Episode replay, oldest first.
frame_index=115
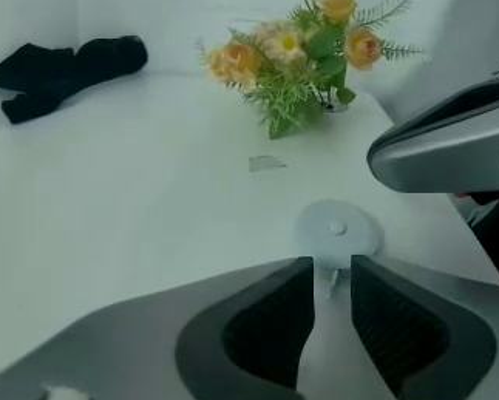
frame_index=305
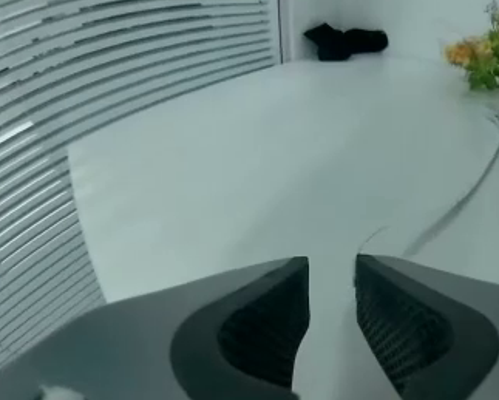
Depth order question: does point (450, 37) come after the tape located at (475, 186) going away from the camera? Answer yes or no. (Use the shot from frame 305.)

yes

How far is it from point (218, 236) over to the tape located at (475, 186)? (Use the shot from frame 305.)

My estimate is 23.1cm.

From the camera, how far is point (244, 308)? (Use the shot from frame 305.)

Looks like 7.8cm.

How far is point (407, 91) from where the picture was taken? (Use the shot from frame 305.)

Looks like 31.4cm.

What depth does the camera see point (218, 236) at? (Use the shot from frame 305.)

It's about 18.7cm away.

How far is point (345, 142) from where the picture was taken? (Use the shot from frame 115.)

I'd say 22.3cm.

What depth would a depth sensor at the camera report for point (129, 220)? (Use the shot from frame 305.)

Approximately 22.0cm.

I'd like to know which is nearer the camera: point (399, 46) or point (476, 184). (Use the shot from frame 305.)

Point (476, 184), I think.

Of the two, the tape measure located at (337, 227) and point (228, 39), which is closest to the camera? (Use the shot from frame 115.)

The tape measure located at (337, 227), it seems.

